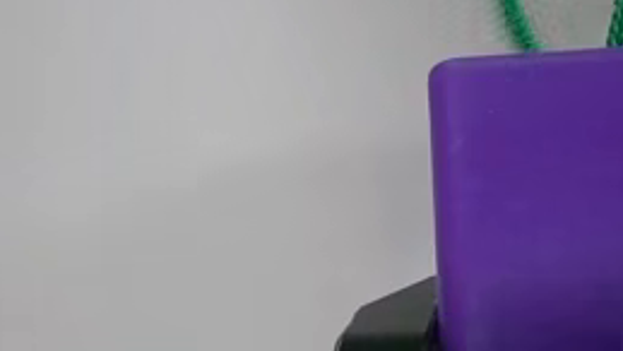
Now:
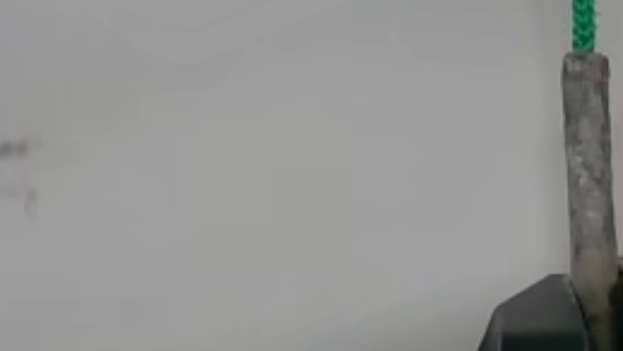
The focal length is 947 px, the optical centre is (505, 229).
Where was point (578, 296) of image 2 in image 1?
on the gripper
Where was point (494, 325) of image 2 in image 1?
on the gripper
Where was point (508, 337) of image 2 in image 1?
on the gripper
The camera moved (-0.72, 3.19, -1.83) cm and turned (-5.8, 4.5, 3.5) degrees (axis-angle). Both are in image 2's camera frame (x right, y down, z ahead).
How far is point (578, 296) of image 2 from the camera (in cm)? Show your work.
Match in image 1: it moves with the camera, so can't triangulate
Depth by eye ≈ 9.2 cm
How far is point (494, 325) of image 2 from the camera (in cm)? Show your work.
Match in image 1: it moves with the camera, so can't triangulate
Depth by eye ≈ 8.0 cm
